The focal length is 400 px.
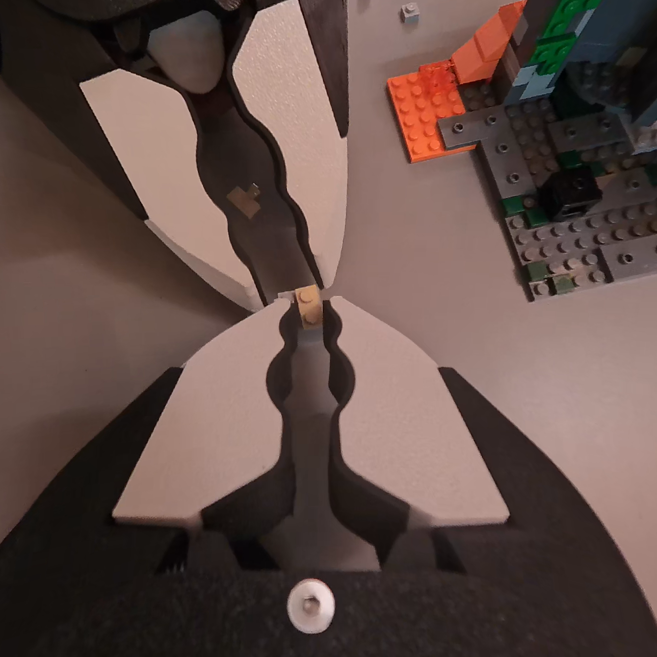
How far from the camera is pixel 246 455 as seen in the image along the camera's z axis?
7.3 centimetres

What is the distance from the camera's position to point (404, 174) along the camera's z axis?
0.194m

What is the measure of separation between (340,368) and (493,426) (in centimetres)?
3.9

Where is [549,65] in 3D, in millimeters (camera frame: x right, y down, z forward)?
(93, -112, 173)

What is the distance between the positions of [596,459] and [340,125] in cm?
16.1

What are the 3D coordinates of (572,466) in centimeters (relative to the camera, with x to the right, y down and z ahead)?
(9.7, 5.5, 16.3)

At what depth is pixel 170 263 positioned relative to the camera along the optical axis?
18.7 centimetres

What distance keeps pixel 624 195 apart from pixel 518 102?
65 millimetres

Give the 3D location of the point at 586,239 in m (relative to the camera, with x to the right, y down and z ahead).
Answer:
(0.112, -0.039, 0.178)

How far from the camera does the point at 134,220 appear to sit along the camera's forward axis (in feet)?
0.633

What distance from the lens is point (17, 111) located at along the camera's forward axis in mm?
210

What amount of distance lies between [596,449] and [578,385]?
0.083ft

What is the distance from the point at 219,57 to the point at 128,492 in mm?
141

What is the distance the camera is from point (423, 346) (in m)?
0.175

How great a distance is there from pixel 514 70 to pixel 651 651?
20.5 centimetres

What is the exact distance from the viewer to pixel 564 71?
0.194 m

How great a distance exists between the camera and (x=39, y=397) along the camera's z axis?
0.571 feet

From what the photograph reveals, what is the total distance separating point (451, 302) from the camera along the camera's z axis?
17.9 cm
